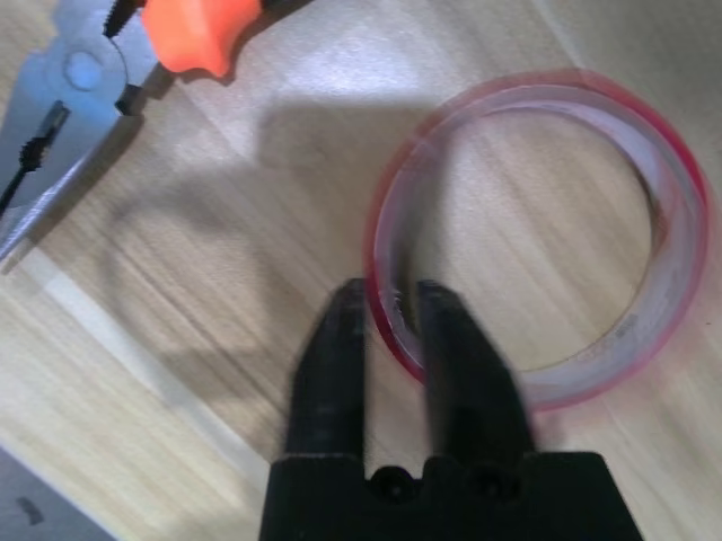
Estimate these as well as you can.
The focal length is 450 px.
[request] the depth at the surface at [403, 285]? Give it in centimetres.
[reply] 11.8 centimetres, roughly.
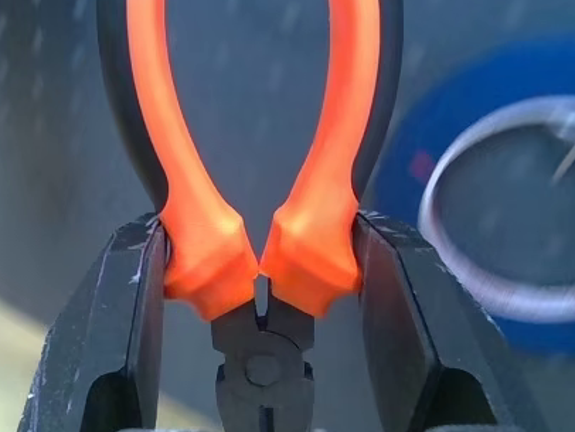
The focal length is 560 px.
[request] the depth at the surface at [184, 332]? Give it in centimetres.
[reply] 31.9 centimetres, roughly.
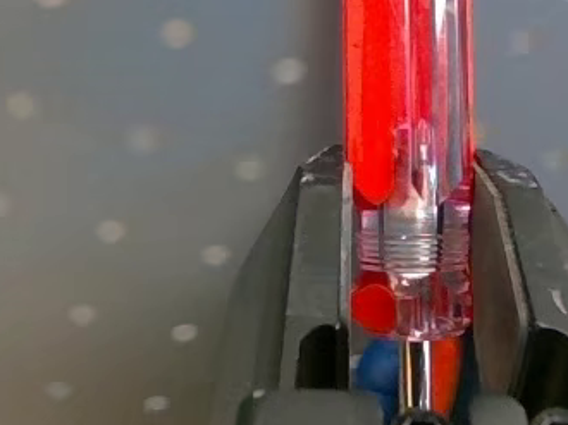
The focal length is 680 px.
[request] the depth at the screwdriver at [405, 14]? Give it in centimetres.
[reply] 10.6 centimetres, roughly.
